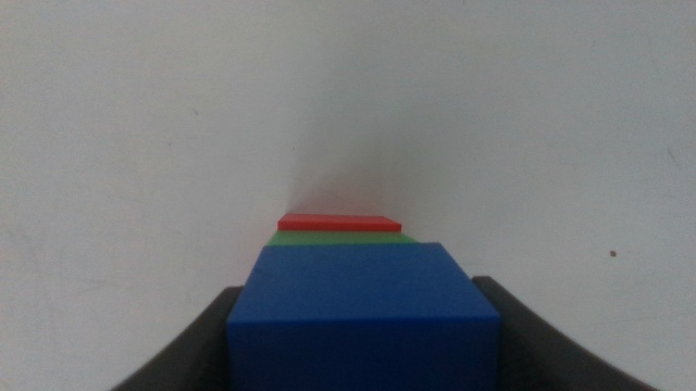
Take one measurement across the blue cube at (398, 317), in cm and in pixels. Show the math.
Real span ≈ 5.3 cm
Edge pixels: (228, 317), (498, 317)
Span in pixels = 498 − 228 = 270 px
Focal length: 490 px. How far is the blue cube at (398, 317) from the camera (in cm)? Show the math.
Distance from the camera = focal length × real span / span in pixels = 490 × 5.3 / 270 = 9.6 cm
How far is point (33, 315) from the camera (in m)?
0.234
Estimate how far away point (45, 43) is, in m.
0.231
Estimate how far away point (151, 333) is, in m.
0.240
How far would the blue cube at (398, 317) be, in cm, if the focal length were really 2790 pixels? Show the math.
Distance from the camera = focal length × real span / span in pixels = 2790 × 5.3 / 270 = 54.8 cm
